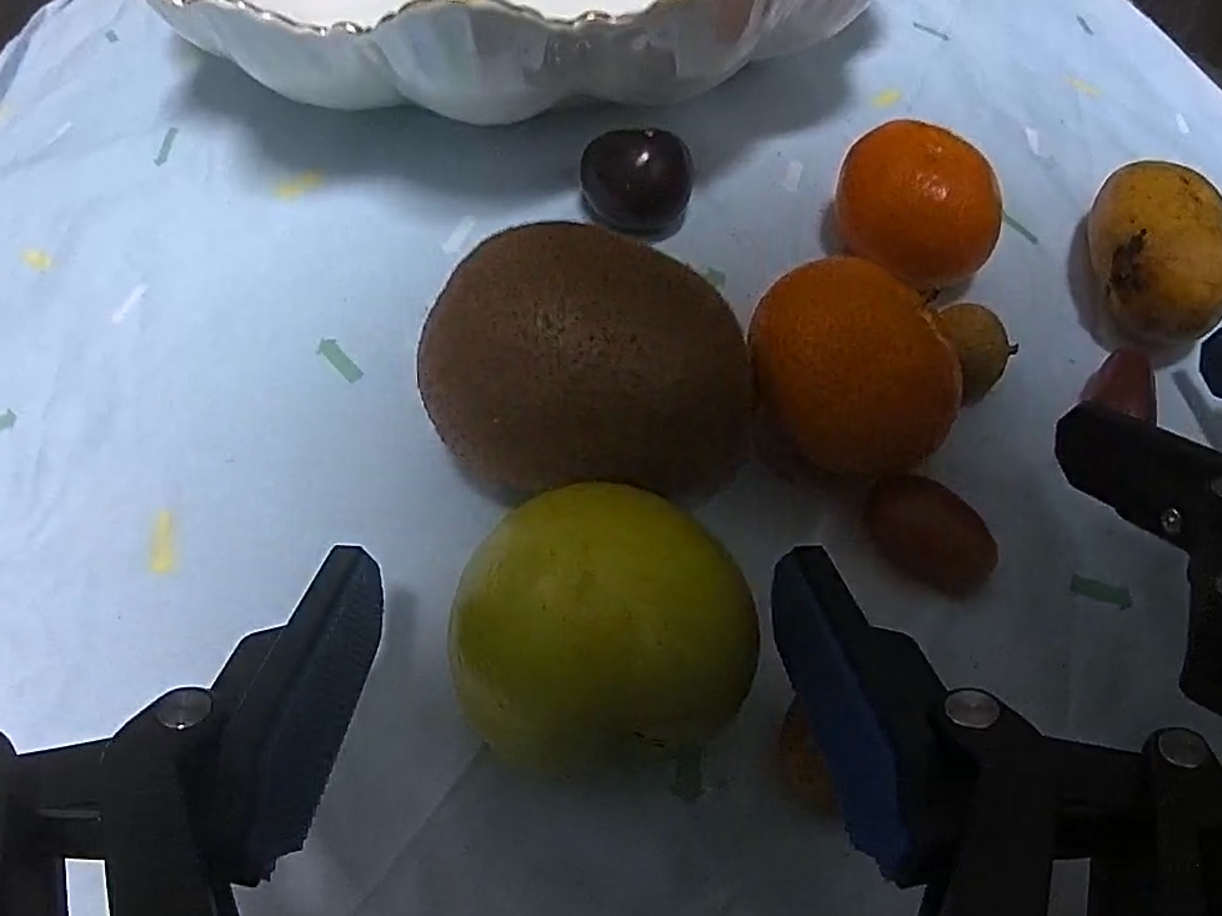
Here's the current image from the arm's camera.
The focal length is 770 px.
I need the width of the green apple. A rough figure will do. 2 inches.
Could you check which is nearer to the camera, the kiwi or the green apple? The green apple.
